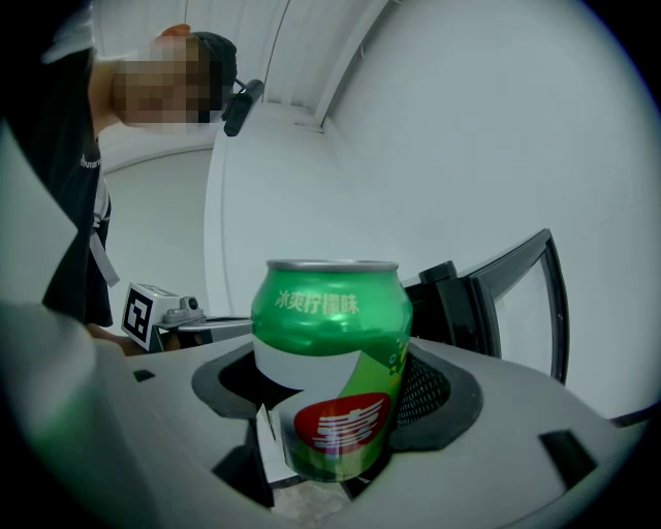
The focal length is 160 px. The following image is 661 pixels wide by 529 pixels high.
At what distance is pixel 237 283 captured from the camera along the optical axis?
2.321 ft

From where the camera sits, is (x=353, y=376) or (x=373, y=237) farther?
(x=373, y=237)

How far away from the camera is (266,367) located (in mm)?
67

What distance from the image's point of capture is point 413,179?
2.592 ft

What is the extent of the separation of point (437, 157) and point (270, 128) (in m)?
1.42

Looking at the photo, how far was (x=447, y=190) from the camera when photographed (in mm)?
641

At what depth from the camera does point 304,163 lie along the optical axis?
1131 mm

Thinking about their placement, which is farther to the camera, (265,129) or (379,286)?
(265,129)

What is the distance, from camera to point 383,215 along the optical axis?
40.16 inches

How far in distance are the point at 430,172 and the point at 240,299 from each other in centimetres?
119.1

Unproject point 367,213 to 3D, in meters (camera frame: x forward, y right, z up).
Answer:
(1.132, 0.267, 0.368)

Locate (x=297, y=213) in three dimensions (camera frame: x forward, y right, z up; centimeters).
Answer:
(96.5, -21.7, 31.4)

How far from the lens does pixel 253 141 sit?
40.16 inches

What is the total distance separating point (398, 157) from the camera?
32.83 inches

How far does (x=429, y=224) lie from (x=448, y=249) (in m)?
0.17

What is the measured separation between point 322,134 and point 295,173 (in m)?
0.76

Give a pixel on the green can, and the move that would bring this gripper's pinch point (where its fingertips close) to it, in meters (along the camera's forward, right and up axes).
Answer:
(328, 372), offset (-0.049, 0.006, 0.006)
